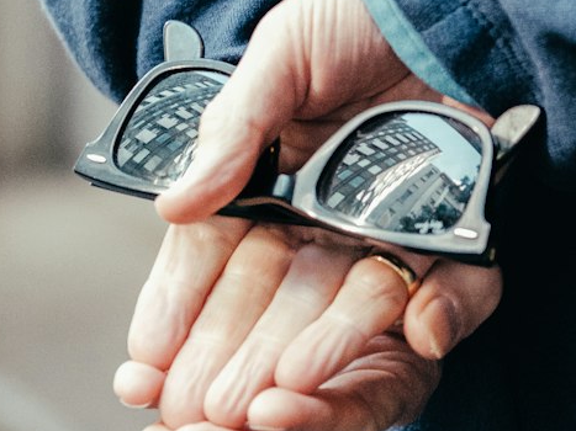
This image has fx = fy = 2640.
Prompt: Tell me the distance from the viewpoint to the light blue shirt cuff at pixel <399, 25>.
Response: 86.5 centimetres

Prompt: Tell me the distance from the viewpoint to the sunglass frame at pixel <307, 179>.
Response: 88.3 centimetres

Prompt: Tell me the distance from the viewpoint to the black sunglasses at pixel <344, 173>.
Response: 88.5 centimetres

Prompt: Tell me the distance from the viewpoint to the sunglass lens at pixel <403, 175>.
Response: 87.7 centimetres

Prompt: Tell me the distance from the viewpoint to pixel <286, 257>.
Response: 91.8 centimetres

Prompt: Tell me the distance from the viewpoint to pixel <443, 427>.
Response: 96.3 centimetres

